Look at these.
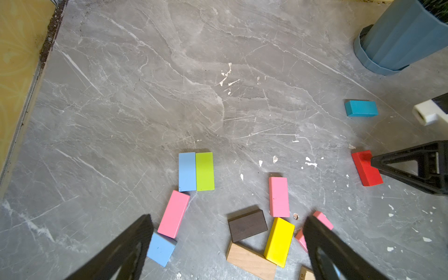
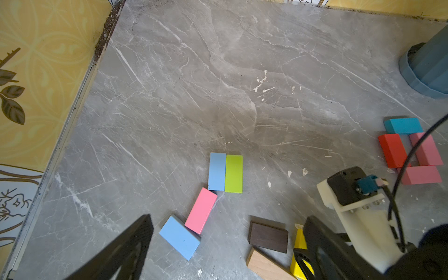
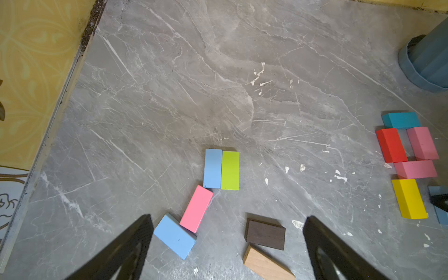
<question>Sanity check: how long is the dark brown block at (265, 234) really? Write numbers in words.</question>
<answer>six centimetres</answer>
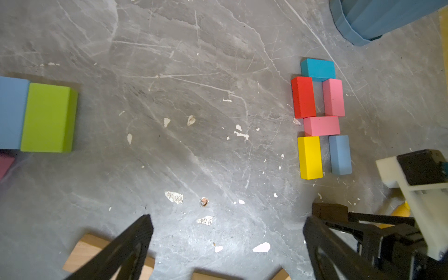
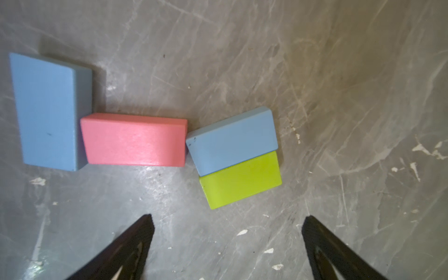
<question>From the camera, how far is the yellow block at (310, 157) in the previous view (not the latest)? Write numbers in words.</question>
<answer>twenty-four centimetres</answer>
